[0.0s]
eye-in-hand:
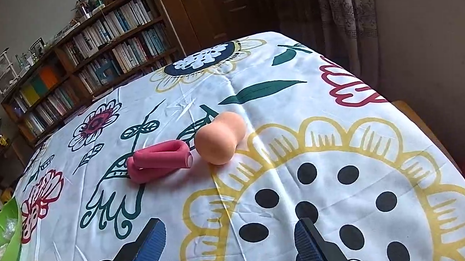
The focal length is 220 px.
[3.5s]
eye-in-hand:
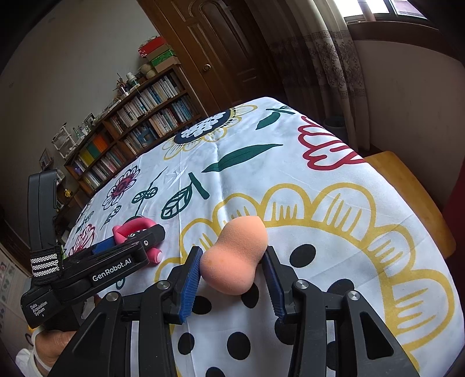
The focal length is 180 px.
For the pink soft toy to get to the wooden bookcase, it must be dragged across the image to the left.
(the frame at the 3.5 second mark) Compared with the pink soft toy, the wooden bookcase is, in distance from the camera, farther.
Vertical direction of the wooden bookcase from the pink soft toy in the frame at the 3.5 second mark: up
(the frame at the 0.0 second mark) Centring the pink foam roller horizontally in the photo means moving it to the right.
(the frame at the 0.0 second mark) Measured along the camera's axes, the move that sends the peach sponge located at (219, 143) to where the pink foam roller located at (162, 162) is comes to 5 cm left, 2 cm down and 1 cm forward.
